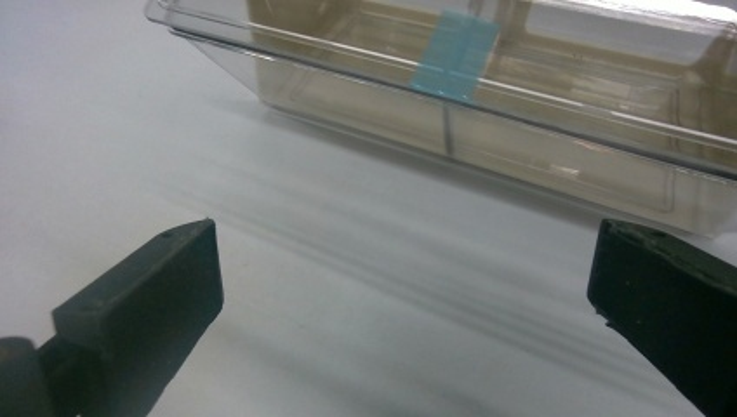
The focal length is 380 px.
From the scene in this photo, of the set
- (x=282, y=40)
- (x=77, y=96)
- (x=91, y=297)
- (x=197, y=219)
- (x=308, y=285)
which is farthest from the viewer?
(x=77, y=96)

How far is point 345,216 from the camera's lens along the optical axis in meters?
0.20

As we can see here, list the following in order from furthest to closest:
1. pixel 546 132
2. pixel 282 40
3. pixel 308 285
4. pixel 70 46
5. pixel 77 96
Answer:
pixel 70 46 → pixel 77 96 → pixel 308 285 → pixel 282 40 → pixel 546 132

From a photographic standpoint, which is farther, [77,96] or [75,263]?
[77,96]

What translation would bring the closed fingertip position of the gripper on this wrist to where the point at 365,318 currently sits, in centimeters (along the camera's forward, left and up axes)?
(5.7, 1.0, -4.3)

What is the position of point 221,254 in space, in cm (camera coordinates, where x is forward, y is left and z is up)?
(19.0, 7.4, -2.3)

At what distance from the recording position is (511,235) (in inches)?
7.48

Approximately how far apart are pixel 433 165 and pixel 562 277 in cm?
8.8

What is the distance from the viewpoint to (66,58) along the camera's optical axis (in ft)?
0.97

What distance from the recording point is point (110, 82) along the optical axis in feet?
0.90

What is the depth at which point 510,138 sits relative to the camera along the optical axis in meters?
0.16

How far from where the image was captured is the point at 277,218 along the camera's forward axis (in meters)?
0.20

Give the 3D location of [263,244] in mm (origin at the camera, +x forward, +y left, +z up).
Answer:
(193, 53, -18)

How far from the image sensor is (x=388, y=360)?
0.521 feet

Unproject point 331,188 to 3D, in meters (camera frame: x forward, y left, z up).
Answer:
(0.211, 0.020, 0.011)

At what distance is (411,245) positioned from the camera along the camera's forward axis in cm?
18.9

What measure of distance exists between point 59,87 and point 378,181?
0.25 m

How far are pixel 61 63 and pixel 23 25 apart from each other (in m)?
0.08

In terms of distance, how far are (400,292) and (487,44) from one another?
109 mm

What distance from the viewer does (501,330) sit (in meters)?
0.16

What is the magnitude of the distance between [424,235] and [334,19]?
18.9cm

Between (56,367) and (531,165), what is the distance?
0.593 ft

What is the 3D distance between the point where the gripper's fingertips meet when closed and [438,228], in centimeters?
8.6

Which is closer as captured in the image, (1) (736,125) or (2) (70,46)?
(1) (736,125)

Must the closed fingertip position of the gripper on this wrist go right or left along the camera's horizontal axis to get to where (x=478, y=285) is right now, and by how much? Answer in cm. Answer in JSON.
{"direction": "right", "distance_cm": 4.3}

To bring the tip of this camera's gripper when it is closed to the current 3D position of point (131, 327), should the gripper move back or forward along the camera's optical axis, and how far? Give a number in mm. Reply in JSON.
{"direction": "back", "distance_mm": 52}

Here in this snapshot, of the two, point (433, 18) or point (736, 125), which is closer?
point (736, 125)
